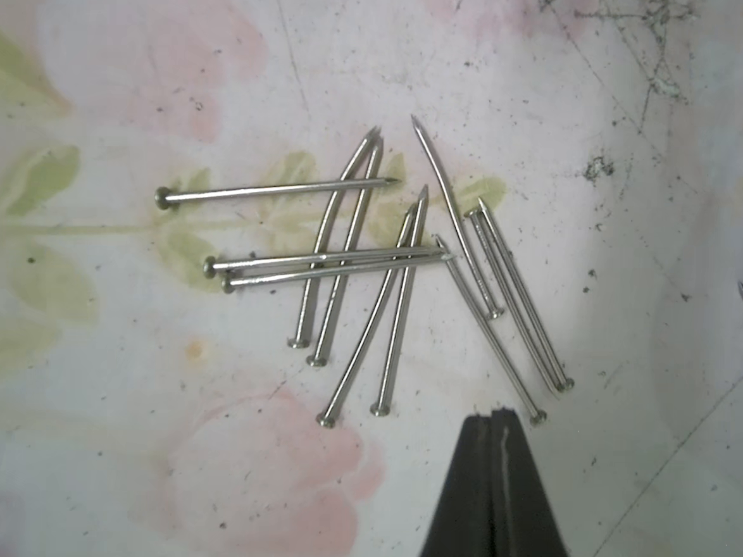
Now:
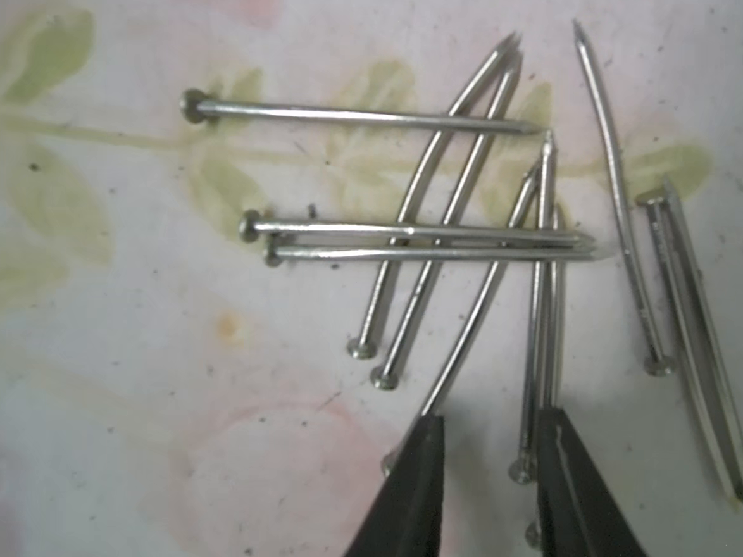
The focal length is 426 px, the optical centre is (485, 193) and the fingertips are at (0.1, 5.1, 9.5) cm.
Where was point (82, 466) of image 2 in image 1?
[75, 491]
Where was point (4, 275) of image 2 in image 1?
[3, 347]
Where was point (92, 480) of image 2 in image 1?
[84, 501]
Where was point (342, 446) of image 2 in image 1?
[290, 421]
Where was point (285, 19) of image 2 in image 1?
[223, 135]
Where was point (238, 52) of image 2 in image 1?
[191, 159]
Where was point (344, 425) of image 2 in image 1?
[290, 405]
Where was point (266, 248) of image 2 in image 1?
[223, 281]
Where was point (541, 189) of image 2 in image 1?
[407, 218]
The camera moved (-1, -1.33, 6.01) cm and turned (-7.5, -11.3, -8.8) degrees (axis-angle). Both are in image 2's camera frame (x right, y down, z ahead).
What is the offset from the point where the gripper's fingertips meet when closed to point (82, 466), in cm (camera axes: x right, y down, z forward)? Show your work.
In image 1: (75, 491)
Lens distortion: small
With the camera's turn undone = (75, 491) rotated by (7.5, 11.3, 8.8) degrees = (204, 334)
Disparity in y = 334 − 466 = -132 px
Pixels from centre = 334 − 193 = 141 px
Depth = (focal length × move down − pixels from centre × move ahead) / disparity = (426 × (-1.33) − 141 × 6.01) / (-132) = (-566.58 − 847.41) / (-132) = -1413.99 / (-132) = 10.7 cm
Right of the camera ≈ -10.2 cm
Down from the camera ≈ 6.4 cm
From the fingertips = (right, down, depth) − fingertips = (-10.2, 6.4, 10.7) − (0.1, 5.1, 9.5) = (-10.3, 1.3, 1.2) cm
Would the fingertips close on that exact spot? no
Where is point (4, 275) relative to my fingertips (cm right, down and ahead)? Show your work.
In image 1: (3, 347)
Lens distortion: small
With the camera's turn undone = (3, 347) rotated by (7.5, 11.3, 8.8) degrees = (160, 212)
Disparity in x = 160 − 4 = 156 px
Pixels from centre = 160 − 485 = -325 px
Depth = (focal length × move right − pixels from centre × move ahead) / disparity = (426 × (-1) − (-325) × 6.01) / 156 = (-426 − (-1953.25)) / 156 = 1527.25 / 156 = 9.8 cm
Right of the camera = (x − centre x) × depth / focal length = (4 − 485) × 9.8 / 426 = -11.1 cm
Down from the camera = (y − centre y) × depth / focal length = (275 − 193) × 9.8 / 426 = 1.9 cm
From the fingertips = (right, down, depth) − fingertips = (-11.1, 1.9, 9.8) − (0.1, 5.1, 9.5) = (-11.2, -3.2, 0.3) cm
Would the fingertips close on that exact spot? no
